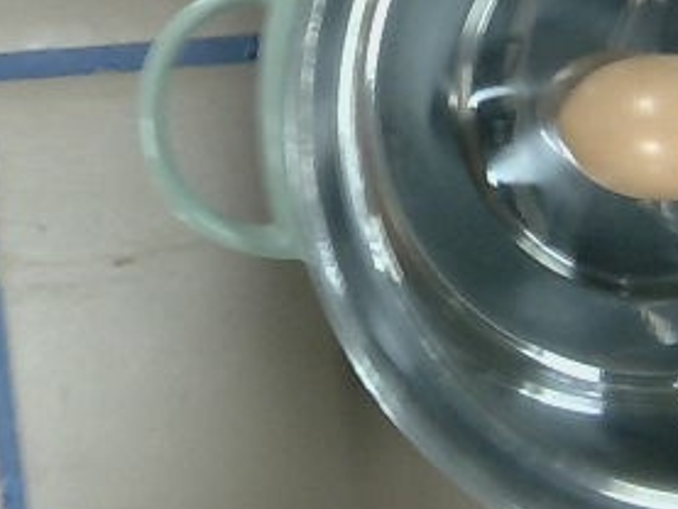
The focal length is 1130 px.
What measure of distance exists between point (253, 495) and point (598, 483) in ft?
0.543

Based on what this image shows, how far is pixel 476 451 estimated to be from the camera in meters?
0.289

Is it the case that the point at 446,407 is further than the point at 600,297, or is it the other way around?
the point at 600,297

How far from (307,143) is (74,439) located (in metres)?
0.201

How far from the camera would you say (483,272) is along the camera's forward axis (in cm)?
36.5

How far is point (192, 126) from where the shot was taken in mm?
400

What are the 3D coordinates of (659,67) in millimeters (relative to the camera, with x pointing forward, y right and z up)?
(334, 94, 55)

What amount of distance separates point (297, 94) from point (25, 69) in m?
0.163

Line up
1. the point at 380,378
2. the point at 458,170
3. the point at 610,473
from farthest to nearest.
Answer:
1. the point at 458,170
2. the point at 610,473
3. the point at 380,378

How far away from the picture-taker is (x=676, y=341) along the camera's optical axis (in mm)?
370

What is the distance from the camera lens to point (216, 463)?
428mm

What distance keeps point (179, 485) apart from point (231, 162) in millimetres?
123

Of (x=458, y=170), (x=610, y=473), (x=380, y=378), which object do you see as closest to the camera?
(x=380, y=378)

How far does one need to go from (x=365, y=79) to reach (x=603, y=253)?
5.16 inches

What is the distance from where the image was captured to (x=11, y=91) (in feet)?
1.295

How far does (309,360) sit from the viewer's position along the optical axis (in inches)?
16.55

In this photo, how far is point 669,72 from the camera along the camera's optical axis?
330 mm

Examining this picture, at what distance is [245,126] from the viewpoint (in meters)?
0.401

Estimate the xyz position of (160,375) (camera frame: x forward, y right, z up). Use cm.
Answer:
(41.9, -6.5, -4.4)

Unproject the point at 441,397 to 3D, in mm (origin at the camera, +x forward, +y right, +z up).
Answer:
(287, 25, -35)

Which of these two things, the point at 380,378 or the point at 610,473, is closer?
the point at 380,378

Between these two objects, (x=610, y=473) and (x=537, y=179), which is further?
(x=537, y=179)

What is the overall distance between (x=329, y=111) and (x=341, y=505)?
20.6 cm
